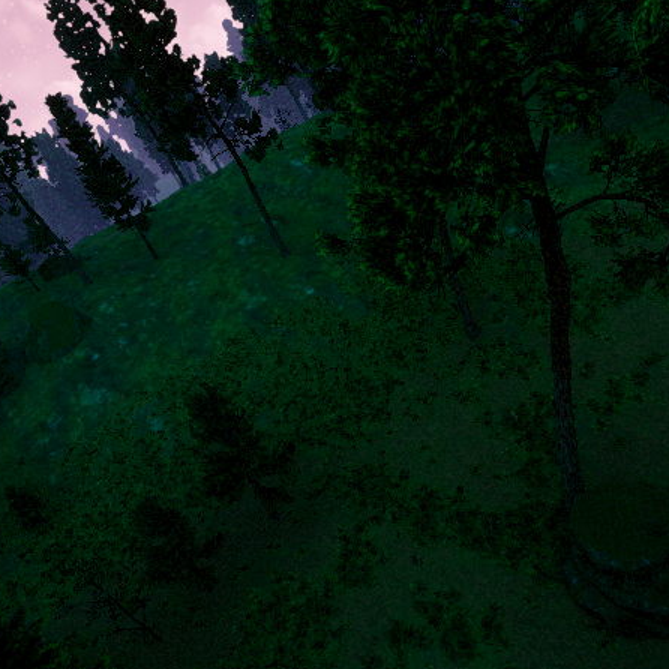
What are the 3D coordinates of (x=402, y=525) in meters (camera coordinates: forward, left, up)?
(22.68, -3.29, -9.22)

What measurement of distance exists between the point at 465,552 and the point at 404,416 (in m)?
9.63

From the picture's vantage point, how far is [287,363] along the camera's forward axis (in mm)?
36428

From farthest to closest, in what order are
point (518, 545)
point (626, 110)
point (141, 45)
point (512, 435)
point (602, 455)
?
point (626, 110)
point (141, 45)
point (512, 435)
point (602, 455)
point (518, 545)

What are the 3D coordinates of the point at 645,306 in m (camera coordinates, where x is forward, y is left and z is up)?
(27.39, -17.78, 1.55)

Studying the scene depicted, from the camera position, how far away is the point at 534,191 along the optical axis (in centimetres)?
969

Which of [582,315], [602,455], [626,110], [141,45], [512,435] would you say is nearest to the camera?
[602,455]

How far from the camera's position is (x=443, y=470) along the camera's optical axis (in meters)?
24.5

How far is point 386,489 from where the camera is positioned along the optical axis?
81.6ft

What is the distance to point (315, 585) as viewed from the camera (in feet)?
69.8

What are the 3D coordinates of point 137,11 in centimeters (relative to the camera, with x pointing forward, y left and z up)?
(3409, 1354, 2214)

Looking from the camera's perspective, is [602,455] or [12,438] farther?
[12,438]

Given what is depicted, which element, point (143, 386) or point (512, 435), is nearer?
point (512, 435)

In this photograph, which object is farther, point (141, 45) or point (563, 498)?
point (141, 45)

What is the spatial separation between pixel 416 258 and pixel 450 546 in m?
15.7

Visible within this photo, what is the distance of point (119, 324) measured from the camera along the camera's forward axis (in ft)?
144

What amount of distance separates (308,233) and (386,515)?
30996 mm

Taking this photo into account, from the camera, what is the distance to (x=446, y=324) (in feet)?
109

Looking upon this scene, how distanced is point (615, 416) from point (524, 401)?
13.9 ft

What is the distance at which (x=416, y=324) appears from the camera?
1341 inches

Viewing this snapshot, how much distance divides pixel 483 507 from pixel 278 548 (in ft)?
33.9

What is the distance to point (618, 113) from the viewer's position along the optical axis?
146 feet

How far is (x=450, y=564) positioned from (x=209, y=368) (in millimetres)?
24328
